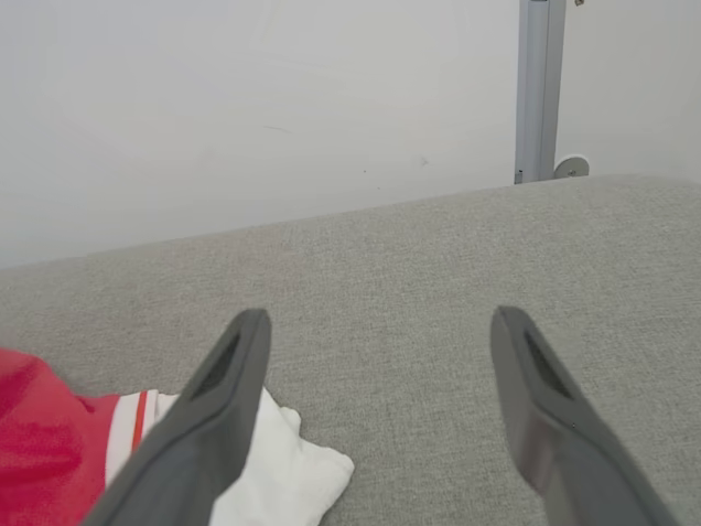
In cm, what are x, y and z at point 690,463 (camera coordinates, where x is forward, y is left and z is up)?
(23.0, -14.3, -8.4)

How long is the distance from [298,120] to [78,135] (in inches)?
8.39

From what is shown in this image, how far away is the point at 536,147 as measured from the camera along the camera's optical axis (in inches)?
24.51

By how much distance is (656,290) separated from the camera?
1.024 ft

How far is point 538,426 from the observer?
81mm

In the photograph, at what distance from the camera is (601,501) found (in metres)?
0.067

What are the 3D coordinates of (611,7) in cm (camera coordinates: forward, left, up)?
(55.6, -27.6, 27.1)

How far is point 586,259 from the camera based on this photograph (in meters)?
0.341

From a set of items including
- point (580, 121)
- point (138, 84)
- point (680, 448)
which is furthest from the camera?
point (580, 121)

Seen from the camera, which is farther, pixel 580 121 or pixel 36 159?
pixel 580 121

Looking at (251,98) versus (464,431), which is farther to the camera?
(251,98)

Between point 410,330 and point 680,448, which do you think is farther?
point 410,330

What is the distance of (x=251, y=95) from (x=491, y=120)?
242 mm

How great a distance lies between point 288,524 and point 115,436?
92 mm

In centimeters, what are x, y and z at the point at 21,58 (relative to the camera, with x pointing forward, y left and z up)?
(49.1, 29.6, 18.4)

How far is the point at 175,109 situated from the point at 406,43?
0.230m

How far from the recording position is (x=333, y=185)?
0.590 metres

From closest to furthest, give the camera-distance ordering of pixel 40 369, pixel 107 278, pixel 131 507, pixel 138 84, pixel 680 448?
pixel 131 507, pixel 680 448, pixel 40 369, pixel 107 278, pixel 138 84

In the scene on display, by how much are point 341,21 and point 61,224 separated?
14.18 inches

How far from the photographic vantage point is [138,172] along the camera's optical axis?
563 mm

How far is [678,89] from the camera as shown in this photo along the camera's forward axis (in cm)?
61.2

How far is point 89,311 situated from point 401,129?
0.339 m

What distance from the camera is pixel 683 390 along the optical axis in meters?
0.257
